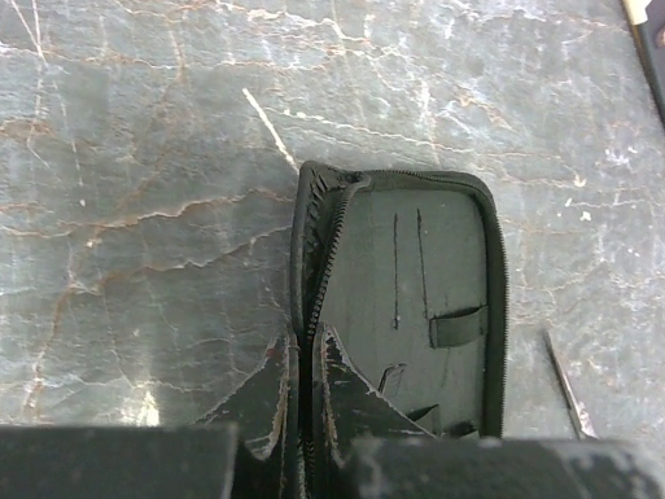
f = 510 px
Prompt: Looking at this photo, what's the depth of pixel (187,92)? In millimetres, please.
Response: Close to 198 millimetres.

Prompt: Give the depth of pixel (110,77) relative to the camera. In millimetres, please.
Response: About 182 millimetres.

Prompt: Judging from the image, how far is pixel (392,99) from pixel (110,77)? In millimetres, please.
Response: About 132 millimetres, straight-line.

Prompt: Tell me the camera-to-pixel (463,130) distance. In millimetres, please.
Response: Its depth is about 284 millimetres.

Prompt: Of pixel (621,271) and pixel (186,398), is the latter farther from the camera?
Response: no

